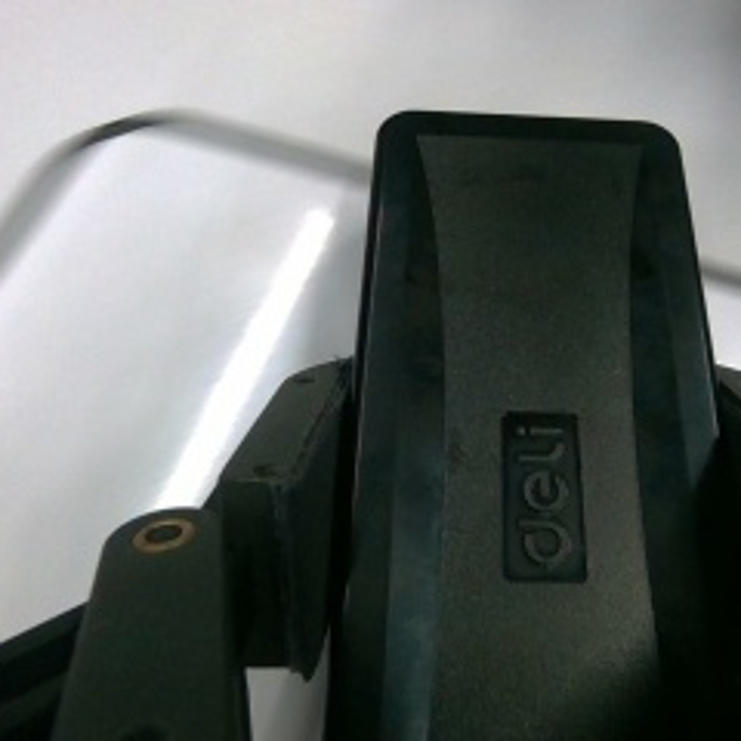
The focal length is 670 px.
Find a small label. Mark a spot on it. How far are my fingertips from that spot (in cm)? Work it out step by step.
Where the fingertips would meet: pixel (520, 415), depth: about 11.4 cm
Small label: pixel (541, 455), depth: about 7.9 cm
Ahead = object depth - fingertip depth = 7.9 - 11.4 = -3.5 cm
Right of the fingertips: about 0.0 cm
Down from the fingertips: about 0.2 cm
Total distance = sqrt(ahead^2 + right^2 + down^2) = sqrt((-3.5)^2 + 0.0^2 + 0.2^2) = 3.5 cm
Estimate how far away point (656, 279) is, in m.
0.089
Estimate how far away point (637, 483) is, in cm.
7.9
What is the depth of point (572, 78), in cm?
15.9
